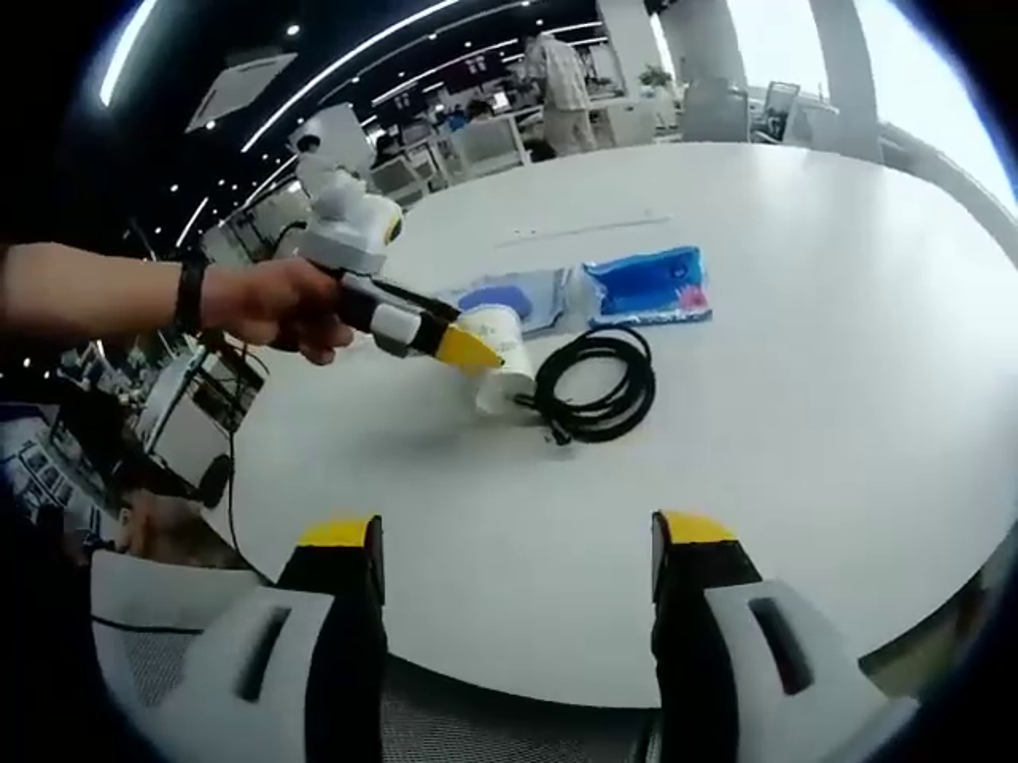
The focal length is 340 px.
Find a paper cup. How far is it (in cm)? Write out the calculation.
Location: (489, 321)
Endpoints: (487, 306), (510, 415)
Span in the image = sqrt((510 - 487)**2 + (415 - 306)**2) = 111 px
True span ~ 9.9 cm
Depth = focal length * true span / span in the image = 340 * 9.9 / 111 = 30.3 cm
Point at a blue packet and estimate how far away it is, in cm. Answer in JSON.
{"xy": [644, 290], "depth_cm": 31.8}
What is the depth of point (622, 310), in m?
0.321
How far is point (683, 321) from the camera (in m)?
0.294
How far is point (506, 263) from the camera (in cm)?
48.1
